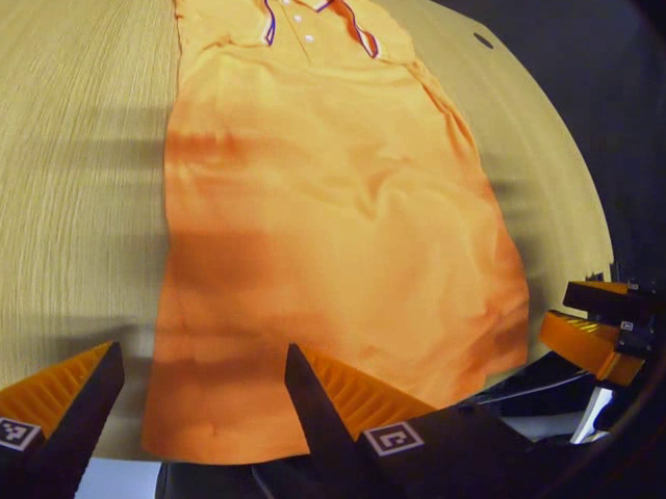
What distance is the point at 373,337 from the camera at?

The point at 373,337 sits 21.0 cm from the camera.

How far is it from the point at 444,239 over to the orange polo shirt near 322,220?

A straight line from the point at 444,239 to the orange polo shirt near 322,220 would be 10.6 cm long.

In terms of distance to the camera, which is greater: the orange polo shirt near 322,220 or the point at 24,436?

Checking the orange polo shirt near 322,220 against the point at 24,436, the farther from the camera turns out to be the orange polo shirt near 322,220.

Tell me which of the point at 324,130 and the point at 306,281 is more distant from the lens.

Of the point at 324,130 and the point at 306,281, the more remote from the camera is the point at 324,130.

When you look at this photo, can you tell me which of the two, the point at 423,314 or the point at 72,430, is positioned farther away from the camera that took it?

As for the point at 423,314 and the point at 72,430, the farther away is the point at 423,314.

What's the distance from my viewpoint to the point at 444,239?

Relative to the camera, the point at 444,239 sits at a depth of 25.6 cm.

